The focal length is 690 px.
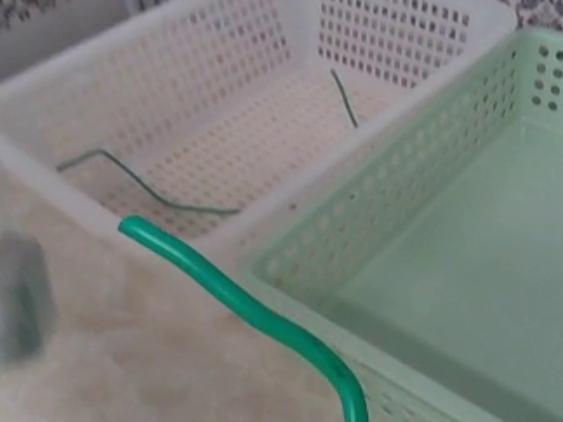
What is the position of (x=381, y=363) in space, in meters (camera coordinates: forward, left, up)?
(0.315, -0.047, -0.071)

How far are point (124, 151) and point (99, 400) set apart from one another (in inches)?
9.10

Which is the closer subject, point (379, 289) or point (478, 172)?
point (379, 289)

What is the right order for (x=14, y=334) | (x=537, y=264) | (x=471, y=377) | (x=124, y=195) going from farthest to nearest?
(x=124, y=195)
(x=537, y=264)
(x=471, y=377)
(x=14, y=334)

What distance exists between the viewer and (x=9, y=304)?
16.7cm

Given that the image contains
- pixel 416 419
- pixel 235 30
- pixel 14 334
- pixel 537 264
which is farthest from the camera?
pixel 235 30

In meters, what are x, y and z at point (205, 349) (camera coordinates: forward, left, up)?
(0.443, 0.047, -0.089)

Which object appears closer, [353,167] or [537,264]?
[353,167]

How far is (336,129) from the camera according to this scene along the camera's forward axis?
59.4cm

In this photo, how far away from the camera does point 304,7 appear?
2.162ft

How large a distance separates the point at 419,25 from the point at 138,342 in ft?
1.13

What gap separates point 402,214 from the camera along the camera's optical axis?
0.48 m

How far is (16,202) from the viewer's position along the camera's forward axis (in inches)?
23.35

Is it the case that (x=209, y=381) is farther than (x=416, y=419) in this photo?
Yes

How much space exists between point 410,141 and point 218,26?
0.820 feet

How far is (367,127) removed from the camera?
421 millimetres

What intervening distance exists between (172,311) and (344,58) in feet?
1.02

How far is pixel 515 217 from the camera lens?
48.5 cm

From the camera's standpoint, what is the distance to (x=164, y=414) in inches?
16.20

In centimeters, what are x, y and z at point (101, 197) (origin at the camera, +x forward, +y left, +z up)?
(57.1, 14.4, 1.1)

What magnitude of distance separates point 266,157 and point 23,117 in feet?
0.61

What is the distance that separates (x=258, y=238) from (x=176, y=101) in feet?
0.86

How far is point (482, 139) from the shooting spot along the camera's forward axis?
532 millimetres
